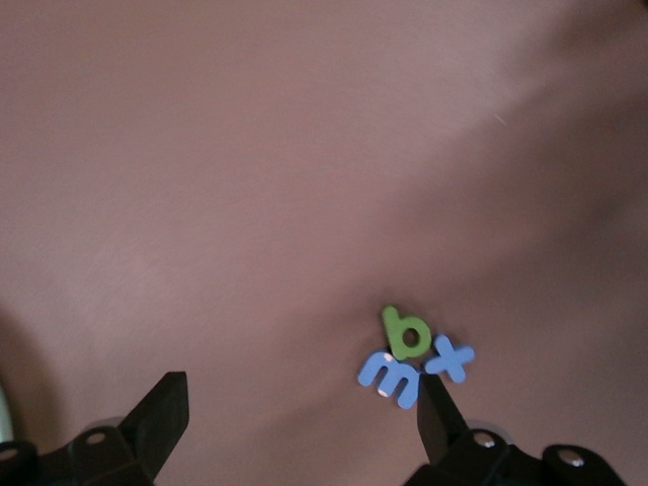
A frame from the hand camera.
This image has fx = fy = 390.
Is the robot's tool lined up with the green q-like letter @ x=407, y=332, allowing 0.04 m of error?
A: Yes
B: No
B

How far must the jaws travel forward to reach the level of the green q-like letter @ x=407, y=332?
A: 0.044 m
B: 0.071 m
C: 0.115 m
B

